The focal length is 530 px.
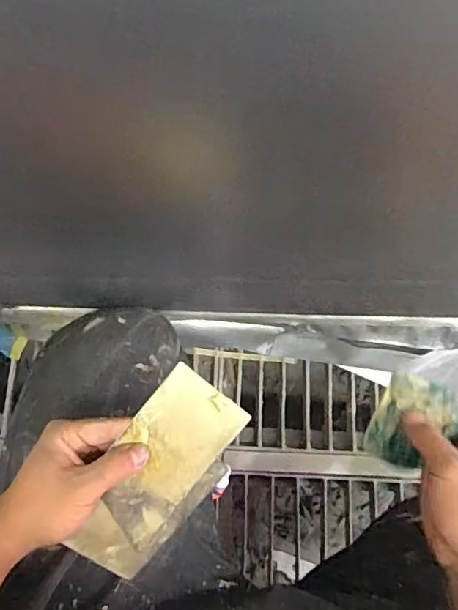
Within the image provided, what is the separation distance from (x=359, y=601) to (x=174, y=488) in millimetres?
220

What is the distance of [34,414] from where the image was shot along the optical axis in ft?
1.631

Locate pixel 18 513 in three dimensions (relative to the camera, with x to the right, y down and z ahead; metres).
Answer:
(-0.163, 0.162, 0.394)

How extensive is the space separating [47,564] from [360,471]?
0.536 meters

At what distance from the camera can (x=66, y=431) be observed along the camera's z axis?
41.7 centimetres

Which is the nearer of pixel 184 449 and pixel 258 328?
pixel 184 449

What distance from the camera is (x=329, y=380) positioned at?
2.961 ft

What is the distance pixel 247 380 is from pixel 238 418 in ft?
1.550

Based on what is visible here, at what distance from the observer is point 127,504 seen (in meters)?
0.424

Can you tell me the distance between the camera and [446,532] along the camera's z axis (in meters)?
0.411

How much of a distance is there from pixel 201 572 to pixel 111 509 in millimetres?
140

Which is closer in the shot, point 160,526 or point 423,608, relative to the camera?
point 160,526

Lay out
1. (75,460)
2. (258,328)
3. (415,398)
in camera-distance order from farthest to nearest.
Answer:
1. (258,328)
2. (415,398)
3. (75,460)

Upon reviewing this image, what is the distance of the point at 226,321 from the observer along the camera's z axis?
2.172 feet

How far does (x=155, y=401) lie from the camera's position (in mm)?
425

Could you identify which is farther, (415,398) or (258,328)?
(258,328)

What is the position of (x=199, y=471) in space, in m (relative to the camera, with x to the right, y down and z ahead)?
(-0.025, 0.137, 0.429)

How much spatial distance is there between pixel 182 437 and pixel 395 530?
298 millimetres

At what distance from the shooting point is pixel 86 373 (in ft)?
1.643

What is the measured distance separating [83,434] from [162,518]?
0.095 m

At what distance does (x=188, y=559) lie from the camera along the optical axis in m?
0.496

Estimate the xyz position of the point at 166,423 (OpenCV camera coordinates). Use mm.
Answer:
(-52, 97, 426)

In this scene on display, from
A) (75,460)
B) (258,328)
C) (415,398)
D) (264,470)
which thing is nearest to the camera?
(75,460)
